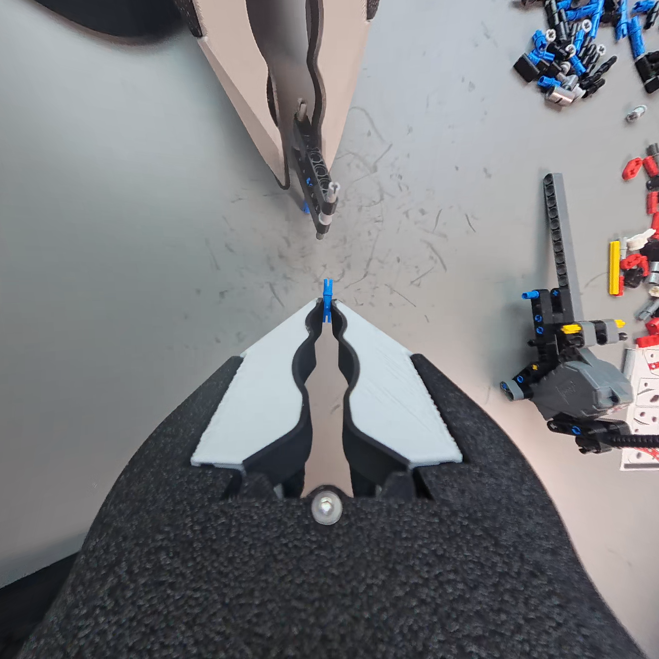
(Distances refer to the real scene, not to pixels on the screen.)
how far point (573, 454) from point (562, 442)
0.016 m.
So how far is point (633, 346) from point (225, 59)?
[1] 0.328 m
[2] 0.504 m
[1]
Give me the direct distance from point (526, 171) to point (419, 408).
[1] 0.446 m
[2] 0.211 m
[2]
Estimate depth: point (573, 454).
[1] 0.353 m
[2] 0.220 m
[2]
Depth reading at point (225, 59)?
[1] 0.221 m
[2] 0.111 m
[2]
Say the depth of point (526, 171).
[1] 0.195 m
[2] 0.110 m
[3] 0.344 m
[1]
